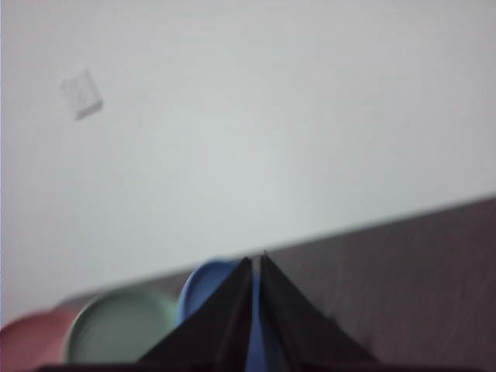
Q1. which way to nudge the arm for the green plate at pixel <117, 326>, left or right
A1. Left

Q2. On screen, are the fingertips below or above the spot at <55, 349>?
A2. Above

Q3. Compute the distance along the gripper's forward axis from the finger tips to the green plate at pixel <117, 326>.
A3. Approximately 24.1 centimeters

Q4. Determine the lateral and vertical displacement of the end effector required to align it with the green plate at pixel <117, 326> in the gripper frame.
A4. 17.1 centimeters to the left; 25.2 centimeters down

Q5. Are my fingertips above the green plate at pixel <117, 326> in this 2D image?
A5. Yes

